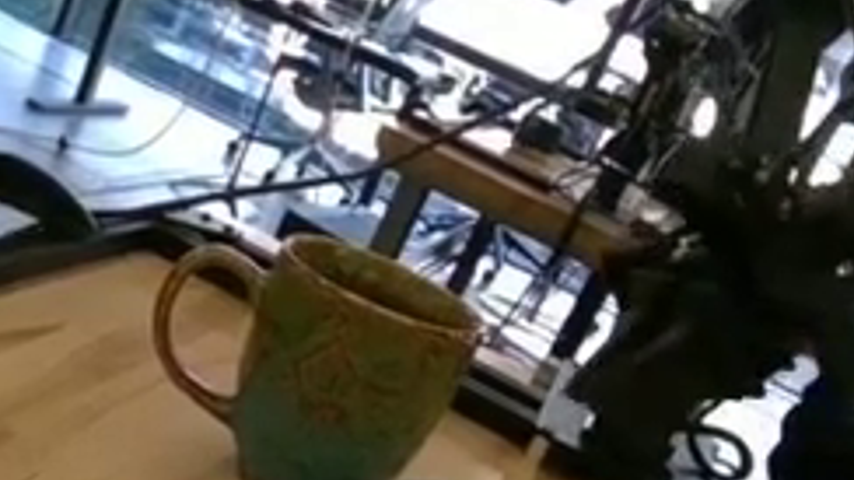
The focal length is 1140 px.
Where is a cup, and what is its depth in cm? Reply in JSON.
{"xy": [358, 341], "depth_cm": 50.1}
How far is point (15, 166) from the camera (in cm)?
71.3
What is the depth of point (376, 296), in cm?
56.8
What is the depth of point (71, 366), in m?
0.589
